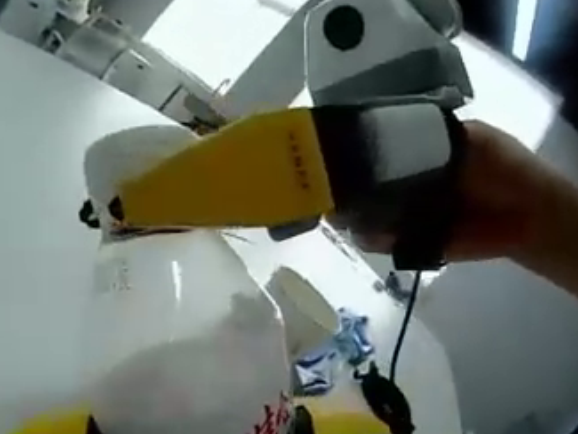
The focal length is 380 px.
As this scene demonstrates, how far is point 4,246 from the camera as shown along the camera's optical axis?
17.3cm

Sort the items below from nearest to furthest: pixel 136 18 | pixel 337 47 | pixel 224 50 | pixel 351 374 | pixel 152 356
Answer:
1. pixel 152 356
2. pixel 337 47
3. pixel 351 374
4. pixel 224 50
5. pixel 136 18

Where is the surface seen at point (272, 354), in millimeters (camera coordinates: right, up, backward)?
(-3, -33, -85)

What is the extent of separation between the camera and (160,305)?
3.01 inches

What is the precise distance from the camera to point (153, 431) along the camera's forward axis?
7.4 cm

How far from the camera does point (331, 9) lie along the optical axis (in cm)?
16.4

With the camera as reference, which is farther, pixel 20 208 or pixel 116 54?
pixel 116 54

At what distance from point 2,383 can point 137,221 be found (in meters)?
0.114

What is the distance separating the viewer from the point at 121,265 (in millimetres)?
78

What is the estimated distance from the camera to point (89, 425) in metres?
0.080

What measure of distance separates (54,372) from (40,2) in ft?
10.047

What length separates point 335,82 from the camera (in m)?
0.175

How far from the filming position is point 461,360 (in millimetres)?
2123

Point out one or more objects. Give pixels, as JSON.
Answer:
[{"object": "clear plastic bottle", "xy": [187, 408]}]

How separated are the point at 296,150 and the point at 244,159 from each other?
13 millimetres

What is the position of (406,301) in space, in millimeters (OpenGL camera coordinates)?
(593, -398, -1757)

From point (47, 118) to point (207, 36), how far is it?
3.707 metres

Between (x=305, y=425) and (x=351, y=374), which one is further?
(x=351, y=374)
